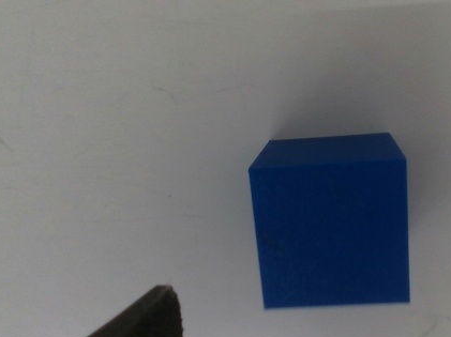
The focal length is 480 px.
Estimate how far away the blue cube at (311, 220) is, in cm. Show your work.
True size ~ 4.7 cm
Edge pixels: (255, 223), (407, 217)
Size in pixels = sqrt((407 - 255)**2 + (223 - 217)**2) = 152 px
Distance = focal length * true size / size in pixels = 480 * 4.7 / 152 = 14.8 cm
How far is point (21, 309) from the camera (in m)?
0.216
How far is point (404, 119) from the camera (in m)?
0.188
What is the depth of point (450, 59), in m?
0.183
